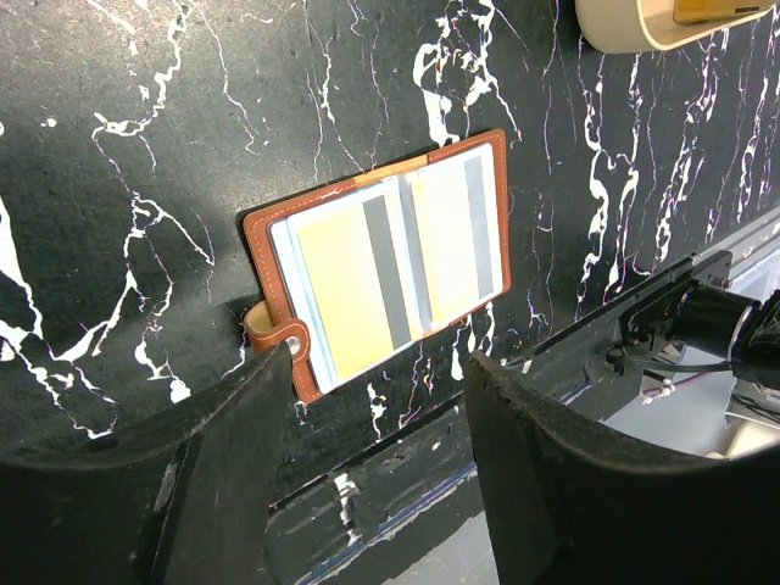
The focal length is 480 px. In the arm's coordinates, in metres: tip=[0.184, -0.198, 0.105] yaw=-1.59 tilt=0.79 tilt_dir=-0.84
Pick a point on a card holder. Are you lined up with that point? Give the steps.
Card holder: pixel (407, 222)
Going straight down, the gripper lands at: (267, 283)
Error right in the picture ~ 0.076 m
Error up in the picture ~ 0.018 m
Picture right, in the arm's axes = (cos(yaw), sin(yaw)) = (cos(-1.59), sin(-1.59)) = (-0.019, -1.000)
Picture up, in the arm's axes = (-sin(yaw), cos(yaw)) = (1.000, -0.019)
Move = error right * picture right + error up * picture up = 0.076 * (-0.019, -1.000) + 0.018 * (1.000, -0.019) = (0.017, -0.076) m
Goal = tip + move = (0.184, -0.198) + (0.017, -0.076) = (0.201, -0.274) m
Length of the move = sqrt(0.017**2 + (-0.076)**2) = 0.078 m
Lined up (within 0.02 m)? 0.078 >= 0.02, so no
